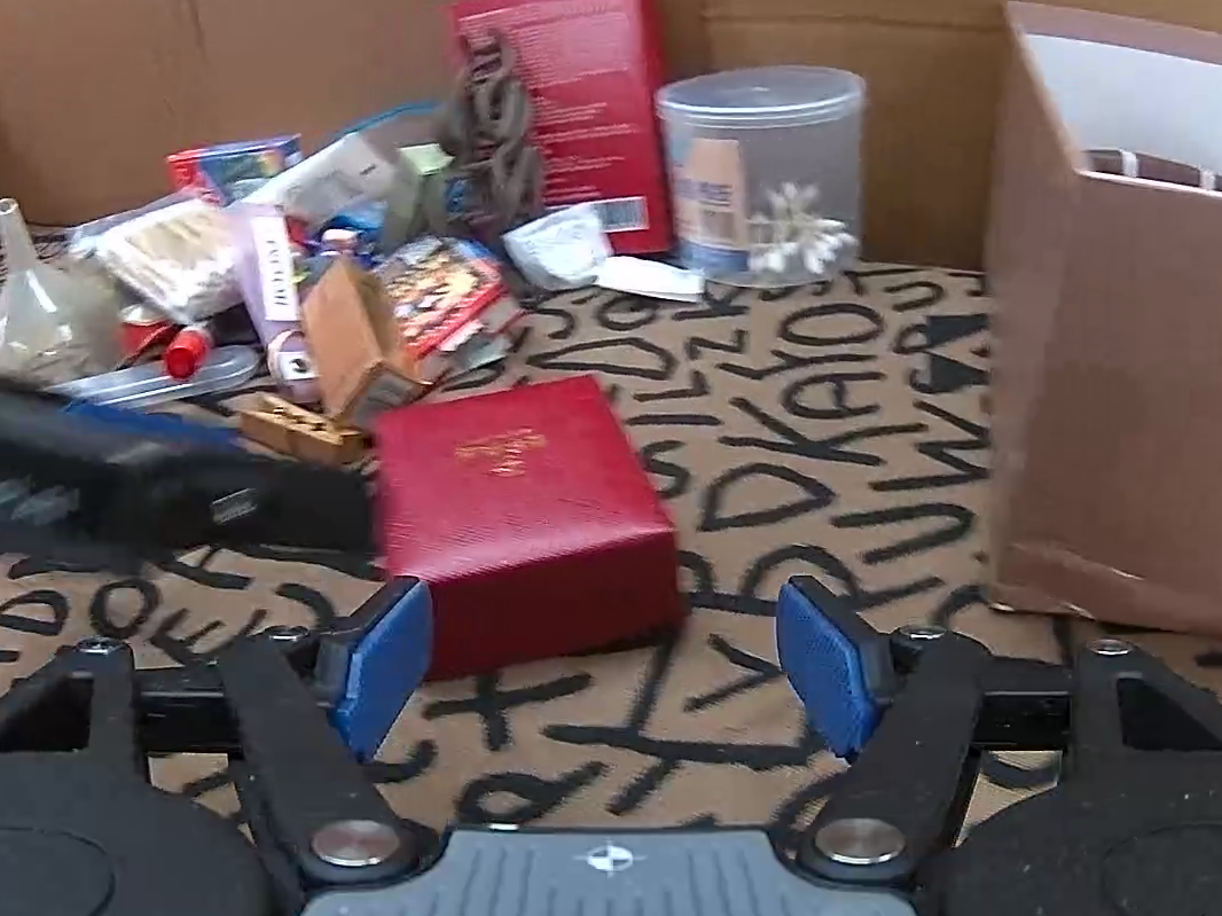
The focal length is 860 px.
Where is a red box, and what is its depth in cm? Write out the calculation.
Pixel: (518, 501)
Edge pixels: (383, 550), (658, 496)
Span in the image = √((658 - 383)² + (550 - 496)²) = 280 px
Actual span ≈ 6.6 cm
Distance from the camera = focal length · actual span / span in the image = 860 · 6.6 / 280 = 20.3 cm
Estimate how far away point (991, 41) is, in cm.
35.2
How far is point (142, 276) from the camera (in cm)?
34.6
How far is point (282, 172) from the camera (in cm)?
42.9
